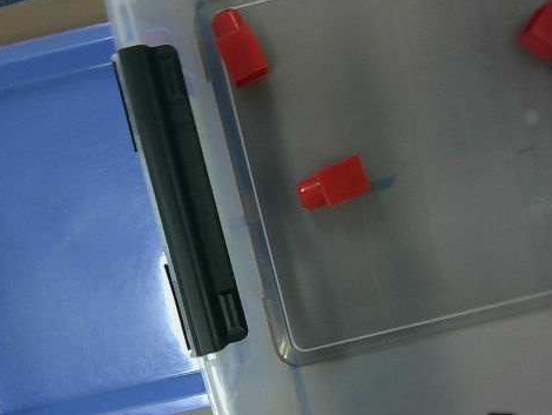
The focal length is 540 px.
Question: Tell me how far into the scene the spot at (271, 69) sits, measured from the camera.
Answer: About 0.469 m.

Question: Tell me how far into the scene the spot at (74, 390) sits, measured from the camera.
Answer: About 0.490 m.

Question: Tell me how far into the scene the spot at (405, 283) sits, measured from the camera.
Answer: About 0.474 m.

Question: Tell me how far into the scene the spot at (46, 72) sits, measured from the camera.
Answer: About 0.470 m.

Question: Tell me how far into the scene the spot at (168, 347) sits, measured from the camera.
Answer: About 0.486 m.

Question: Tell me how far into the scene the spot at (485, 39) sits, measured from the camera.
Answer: About 0.460 m.

